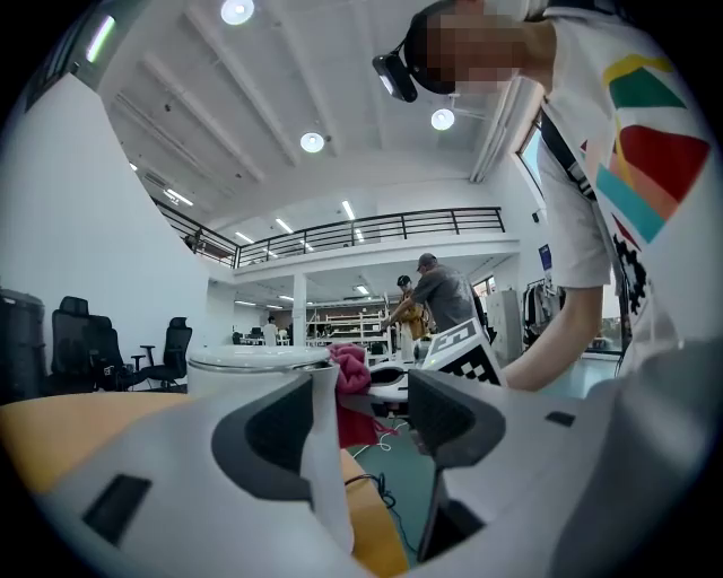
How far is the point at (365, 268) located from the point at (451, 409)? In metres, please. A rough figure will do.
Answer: 3.44 m
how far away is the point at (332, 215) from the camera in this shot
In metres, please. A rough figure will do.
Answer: Approximately 4.84 m.
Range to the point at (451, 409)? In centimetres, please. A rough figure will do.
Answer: The depth is 6 cm.
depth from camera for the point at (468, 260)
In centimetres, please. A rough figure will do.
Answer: Close to 319 cm.
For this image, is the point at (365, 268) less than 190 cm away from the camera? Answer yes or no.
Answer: no
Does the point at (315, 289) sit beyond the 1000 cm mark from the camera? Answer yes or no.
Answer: no
